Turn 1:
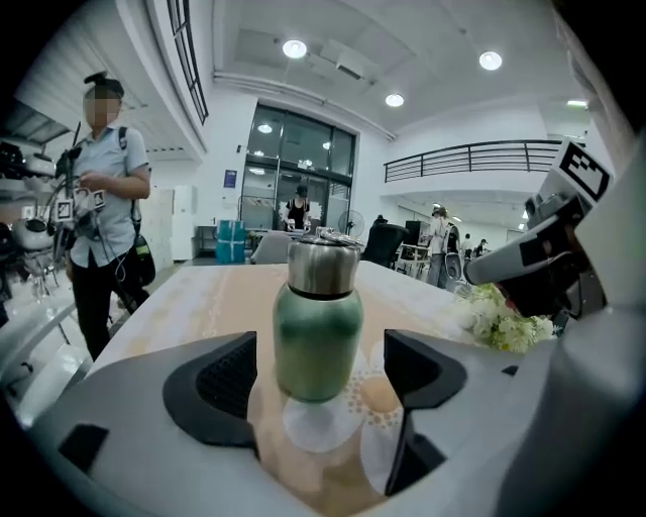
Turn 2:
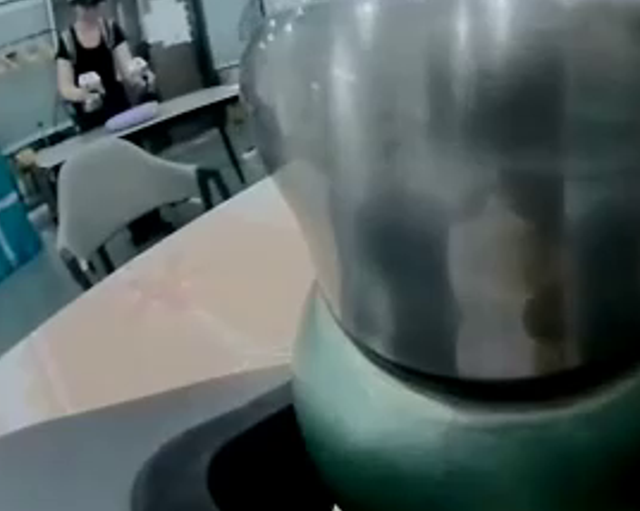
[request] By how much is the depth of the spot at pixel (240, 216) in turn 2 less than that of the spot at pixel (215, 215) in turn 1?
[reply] 2.58 m
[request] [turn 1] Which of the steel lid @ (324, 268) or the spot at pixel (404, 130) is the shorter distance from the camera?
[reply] the steel lid @ (324, 268)
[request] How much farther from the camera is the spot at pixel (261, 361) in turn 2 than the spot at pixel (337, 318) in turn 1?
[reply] 0.25 m
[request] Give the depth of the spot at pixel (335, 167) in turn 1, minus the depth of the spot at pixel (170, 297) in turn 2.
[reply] 4.32 m
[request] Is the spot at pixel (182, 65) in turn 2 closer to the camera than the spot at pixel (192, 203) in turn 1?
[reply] no
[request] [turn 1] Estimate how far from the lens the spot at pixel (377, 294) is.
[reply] 0.34 m
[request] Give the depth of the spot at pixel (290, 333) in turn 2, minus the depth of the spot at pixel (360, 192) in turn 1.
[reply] -4.66 m
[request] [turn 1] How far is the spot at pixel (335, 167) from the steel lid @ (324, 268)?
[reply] 5.66 m
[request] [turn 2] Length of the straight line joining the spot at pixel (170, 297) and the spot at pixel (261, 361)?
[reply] 0.17 m
